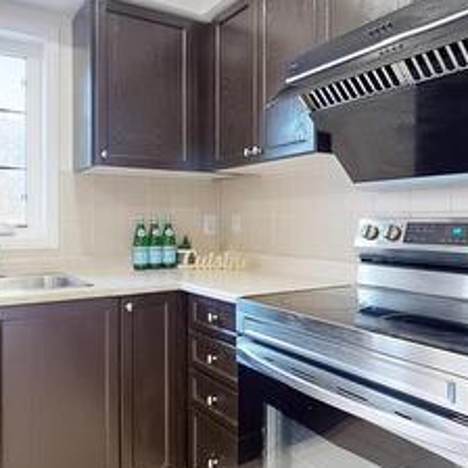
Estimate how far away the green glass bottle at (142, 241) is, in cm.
241.4
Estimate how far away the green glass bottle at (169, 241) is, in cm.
250.2
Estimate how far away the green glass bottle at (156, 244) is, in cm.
244.9
